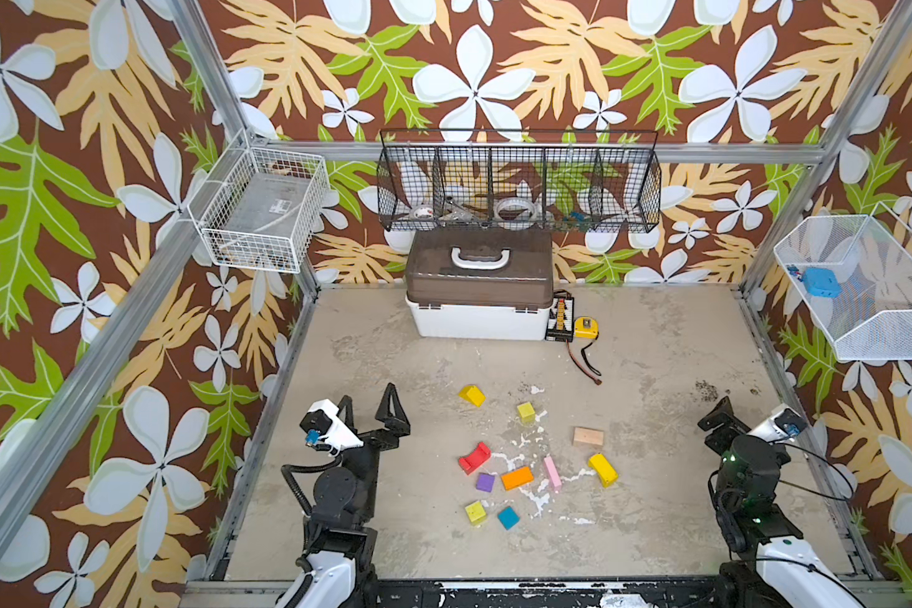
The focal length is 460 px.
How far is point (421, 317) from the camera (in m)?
1.052
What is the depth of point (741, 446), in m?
0.654
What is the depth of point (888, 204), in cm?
80.2
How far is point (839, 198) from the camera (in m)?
0.930
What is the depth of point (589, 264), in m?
1.217
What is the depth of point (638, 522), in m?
0.853
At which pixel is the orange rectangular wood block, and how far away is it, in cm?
(513, 479), 89.6 cm
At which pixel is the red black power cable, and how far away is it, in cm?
(593, 370), 105.6 cm
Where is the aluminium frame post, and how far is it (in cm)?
(844, 133), 90.5 cm
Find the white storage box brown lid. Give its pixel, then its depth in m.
(464, 282), 0.955 m
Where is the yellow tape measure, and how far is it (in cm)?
(588, 328), 111.0 cm
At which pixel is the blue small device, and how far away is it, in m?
(824, 282), 0.877 m
